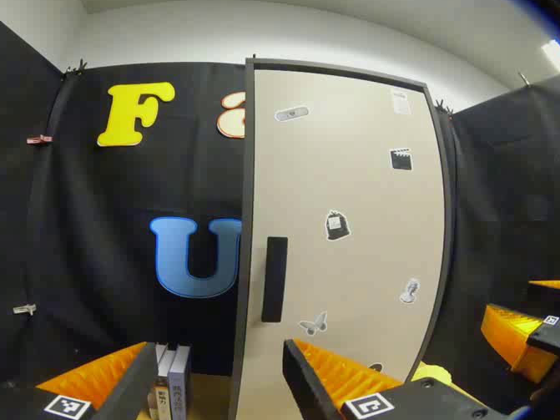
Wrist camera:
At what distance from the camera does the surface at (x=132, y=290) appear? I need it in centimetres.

74 centimetres.

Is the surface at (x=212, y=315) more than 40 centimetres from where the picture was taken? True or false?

True.

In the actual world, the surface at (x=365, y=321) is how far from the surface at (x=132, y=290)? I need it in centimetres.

72 centimetres.

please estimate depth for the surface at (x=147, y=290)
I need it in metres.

0.76 metres.

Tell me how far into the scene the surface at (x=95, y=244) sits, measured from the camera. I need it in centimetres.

72 centimetres.

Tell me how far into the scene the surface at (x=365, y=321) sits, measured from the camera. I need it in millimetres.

411 millimetres.

